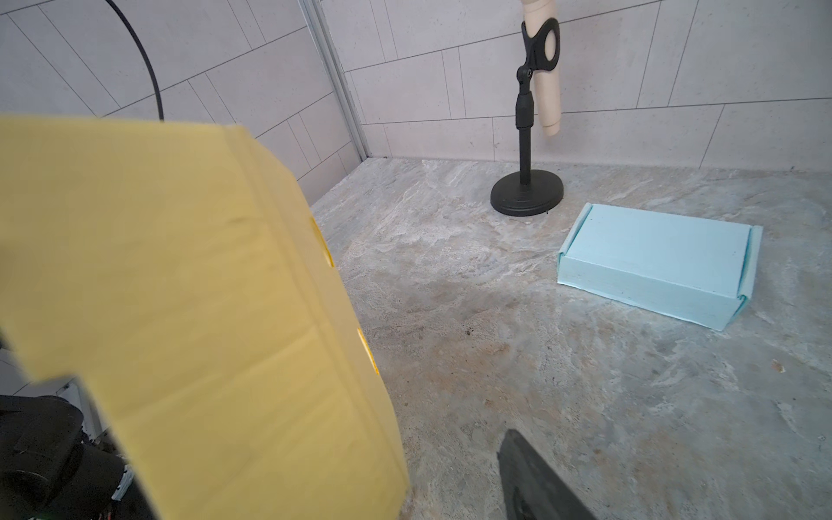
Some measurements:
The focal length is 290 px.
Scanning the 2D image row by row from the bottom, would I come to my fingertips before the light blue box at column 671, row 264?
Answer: yes
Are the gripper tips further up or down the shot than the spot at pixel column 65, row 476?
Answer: up
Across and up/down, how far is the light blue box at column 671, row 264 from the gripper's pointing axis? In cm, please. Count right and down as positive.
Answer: (27.9, 3.3)
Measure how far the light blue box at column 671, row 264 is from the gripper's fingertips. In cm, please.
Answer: 34.8
